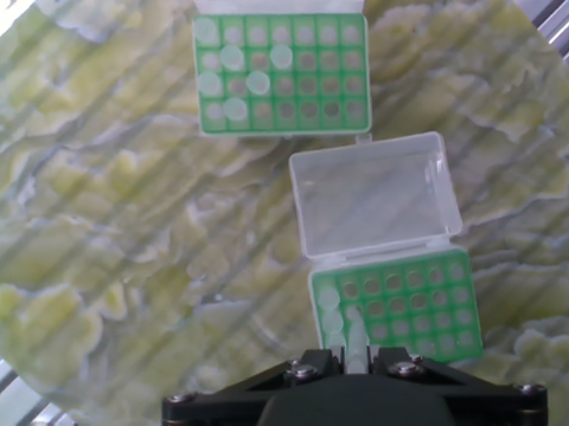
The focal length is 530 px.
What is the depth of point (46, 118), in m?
0.502
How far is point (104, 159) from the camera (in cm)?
50.9
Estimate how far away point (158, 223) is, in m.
0.519
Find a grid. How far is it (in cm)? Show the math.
Location: (281, 63)
Edges: (197, 76), (368, 74)
Apparent size = √((368 - 197)² + (76 - 74)²) = 171 px
Physical size ≈ 12.0 cm
Distance = focal length × physical size / apparent size = 530 × 12.0 / 171 = 37.2 cm
